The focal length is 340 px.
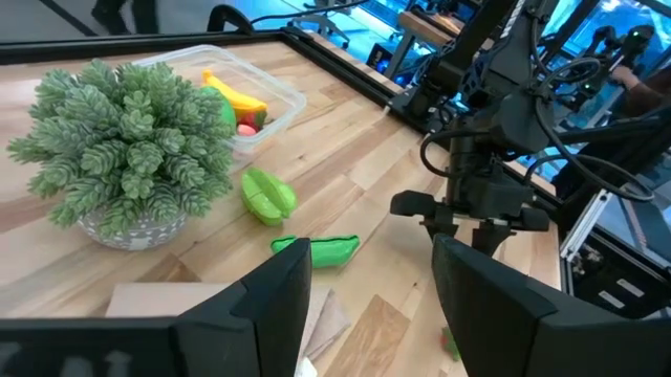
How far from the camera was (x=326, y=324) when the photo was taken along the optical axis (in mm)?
299

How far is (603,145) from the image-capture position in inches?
24.92

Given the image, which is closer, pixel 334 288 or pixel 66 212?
pixel 66 212

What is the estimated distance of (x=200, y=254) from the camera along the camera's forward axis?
0.316m

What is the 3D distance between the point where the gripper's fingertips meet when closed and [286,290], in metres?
0.040

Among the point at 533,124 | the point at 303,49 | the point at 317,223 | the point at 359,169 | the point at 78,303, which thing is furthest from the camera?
the point at 303,49

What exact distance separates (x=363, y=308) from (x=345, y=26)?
4.308 metres

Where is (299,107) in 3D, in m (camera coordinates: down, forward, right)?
(-0.113, 0.454, -0.053)

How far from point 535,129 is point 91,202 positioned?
1.265 feet

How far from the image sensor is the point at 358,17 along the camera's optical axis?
4327 millimetres

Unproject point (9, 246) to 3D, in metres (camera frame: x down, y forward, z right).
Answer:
(0.042, 0.256, -0.251)

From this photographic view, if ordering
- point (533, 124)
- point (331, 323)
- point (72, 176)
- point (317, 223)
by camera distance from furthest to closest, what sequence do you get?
point (317, 223) → point (533, 124) → point (331, 323) → point (72, 176)

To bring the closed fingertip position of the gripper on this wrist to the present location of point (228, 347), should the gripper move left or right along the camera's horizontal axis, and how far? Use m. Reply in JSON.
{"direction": "left", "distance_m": 0.026}

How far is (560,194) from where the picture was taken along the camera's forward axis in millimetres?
729

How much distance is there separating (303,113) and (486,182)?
13.34 inches

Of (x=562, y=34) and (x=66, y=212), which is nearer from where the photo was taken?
(x=66, y=212)

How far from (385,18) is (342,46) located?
128.3cm

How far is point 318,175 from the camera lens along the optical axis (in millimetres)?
476

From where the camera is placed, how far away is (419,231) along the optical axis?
1.563 feet

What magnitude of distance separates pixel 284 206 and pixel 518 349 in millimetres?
308

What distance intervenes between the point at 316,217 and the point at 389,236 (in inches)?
3.99

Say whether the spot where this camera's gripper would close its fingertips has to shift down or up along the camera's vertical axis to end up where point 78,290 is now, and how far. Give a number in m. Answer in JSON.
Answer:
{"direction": "down", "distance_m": 0.055}

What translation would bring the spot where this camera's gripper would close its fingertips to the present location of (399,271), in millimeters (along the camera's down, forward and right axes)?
(76, 294, 62)

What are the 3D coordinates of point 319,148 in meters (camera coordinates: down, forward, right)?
(-0.068, 0.527, -0.031)

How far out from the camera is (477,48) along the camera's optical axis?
59.4 cm

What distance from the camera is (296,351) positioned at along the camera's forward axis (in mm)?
85

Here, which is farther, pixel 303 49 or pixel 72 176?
pixel 303 49
